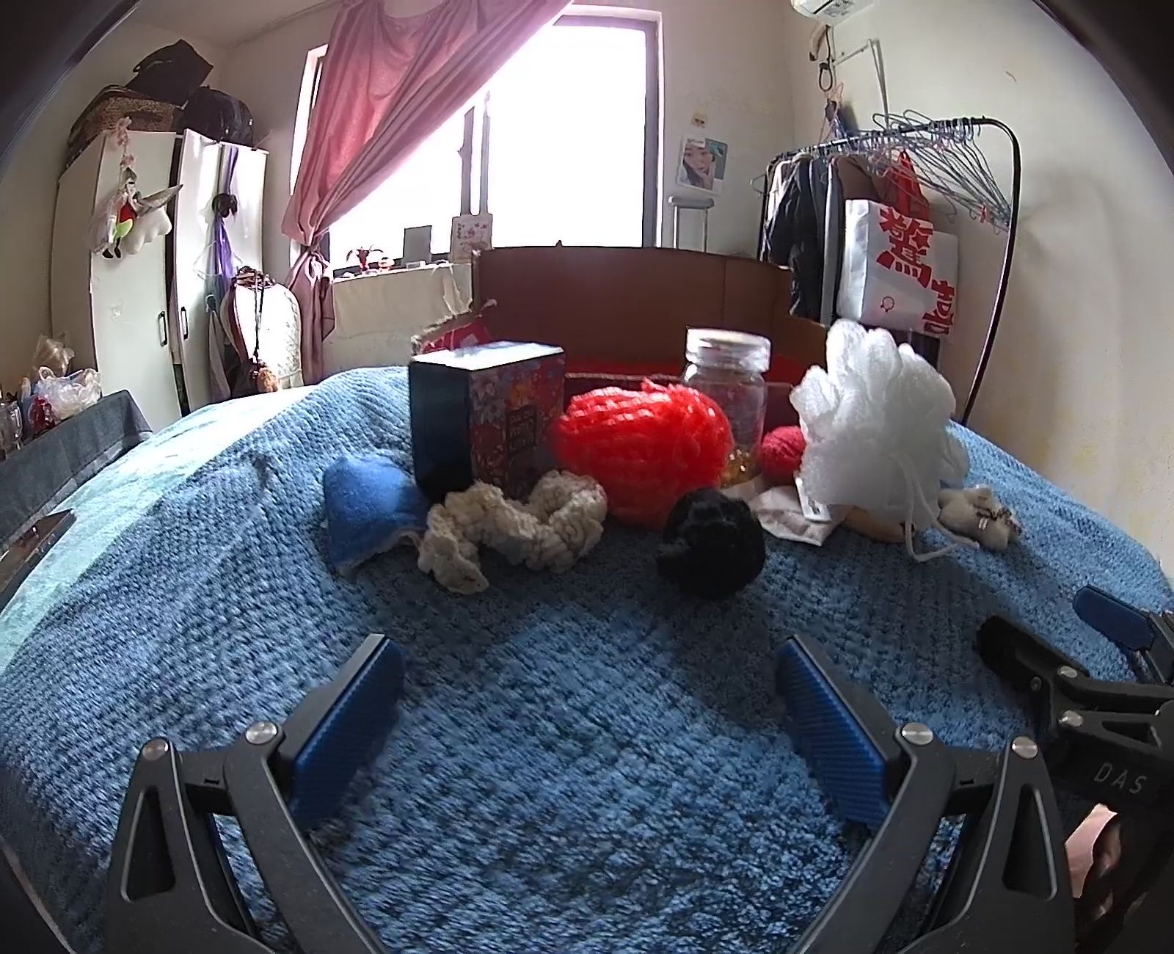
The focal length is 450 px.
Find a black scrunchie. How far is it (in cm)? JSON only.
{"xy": [709, 544], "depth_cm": 12.9}
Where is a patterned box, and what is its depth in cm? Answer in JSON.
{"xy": [485, 419], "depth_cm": 17.7}
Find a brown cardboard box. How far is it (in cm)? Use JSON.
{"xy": [639, 309], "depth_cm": 47.2}
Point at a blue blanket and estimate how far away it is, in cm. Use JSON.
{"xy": [588, 734], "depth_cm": 9.8}
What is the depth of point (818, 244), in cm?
92.0
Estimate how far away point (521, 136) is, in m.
1.483
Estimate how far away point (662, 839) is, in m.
0.072
